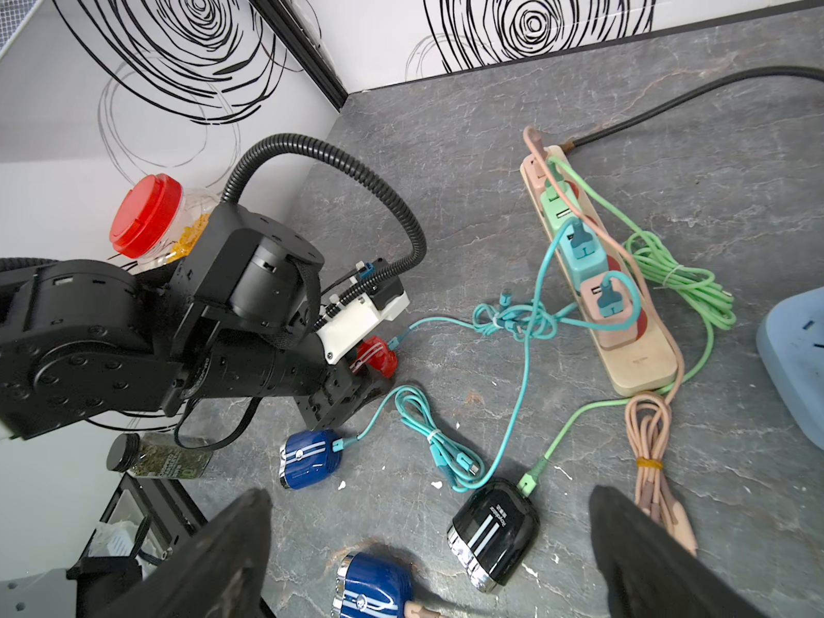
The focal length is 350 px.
For alignment with the black striped shaver at <493, 535>, how should the TCP move across and up or down in its own frame?
A. right 47 millimeters, then down 175 millimeters B. left 47 millimeters, then down 175 millimeters C. right 47 millimeters, then up 175 millimeters D. left 47 millimeters, then up 175 millimeters
A

In the approach direction, what's the distance between the fingertips and the black striped shaver at <493, 535>?
A. 101 millimeters B. 35 millimeters C. 71 millimeters D. 50 millimeters
A

